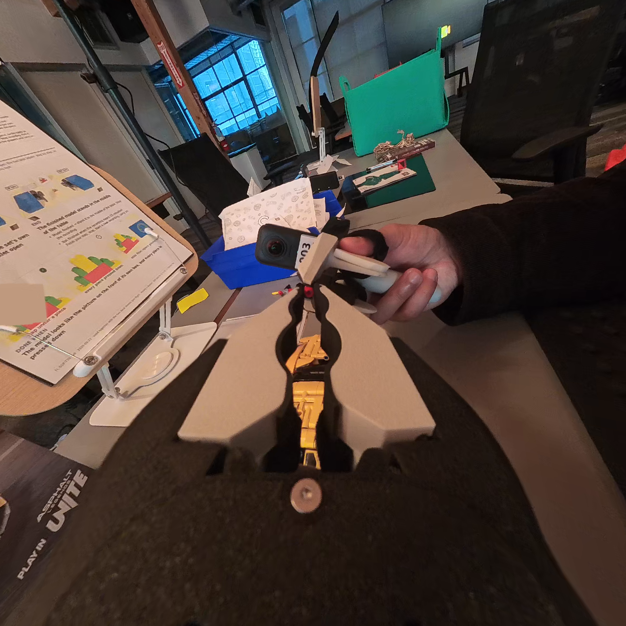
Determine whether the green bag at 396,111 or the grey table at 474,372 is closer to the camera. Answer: the grey table
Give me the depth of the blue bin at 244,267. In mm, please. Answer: 587mm
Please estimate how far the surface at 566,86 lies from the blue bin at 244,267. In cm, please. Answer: 109.7cm
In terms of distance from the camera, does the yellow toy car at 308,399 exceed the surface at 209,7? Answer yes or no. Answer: no
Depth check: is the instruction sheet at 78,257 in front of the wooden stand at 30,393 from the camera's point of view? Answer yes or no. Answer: no
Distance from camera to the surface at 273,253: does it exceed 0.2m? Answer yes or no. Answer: yes
